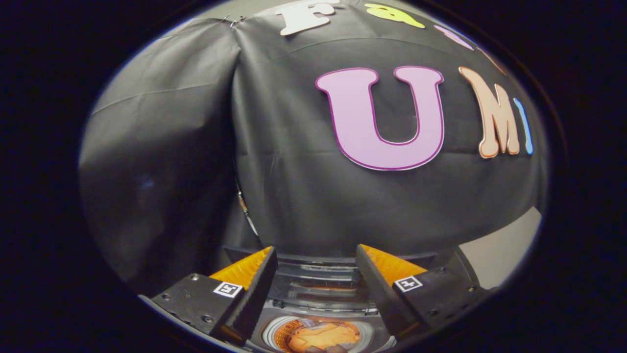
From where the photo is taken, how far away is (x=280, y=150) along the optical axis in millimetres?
387

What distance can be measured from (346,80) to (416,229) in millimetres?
463

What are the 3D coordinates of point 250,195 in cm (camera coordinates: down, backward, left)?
(4.0, -41.0, 18.2)

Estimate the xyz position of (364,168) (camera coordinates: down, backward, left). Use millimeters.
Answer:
(-39, -367, -113)

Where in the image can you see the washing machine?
(323, 289)

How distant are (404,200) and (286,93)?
0.421 meters

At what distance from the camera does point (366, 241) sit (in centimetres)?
39.5

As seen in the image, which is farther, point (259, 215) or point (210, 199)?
point (259, 215)

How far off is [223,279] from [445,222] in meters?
0.486

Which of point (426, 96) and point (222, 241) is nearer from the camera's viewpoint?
point (426, 96)

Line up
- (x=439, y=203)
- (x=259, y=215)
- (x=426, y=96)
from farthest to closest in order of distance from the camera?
(x=259, y=215) → (x=439, y=203) → (x=426, y=96)

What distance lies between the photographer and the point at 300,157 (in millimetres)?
392

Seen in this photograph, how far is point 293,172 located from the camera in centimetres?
40.4

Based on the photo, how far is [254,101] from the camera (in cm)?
33.0

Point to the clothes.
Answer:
[321,337]

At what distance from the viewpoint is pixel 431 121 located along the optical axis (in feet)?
0.882

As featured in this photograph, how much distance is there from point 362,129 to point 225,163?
34.8 centimetres

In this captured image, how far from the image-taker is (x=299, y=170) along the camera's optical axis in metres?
0.401

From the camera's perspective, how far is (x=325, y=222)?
0.418 m
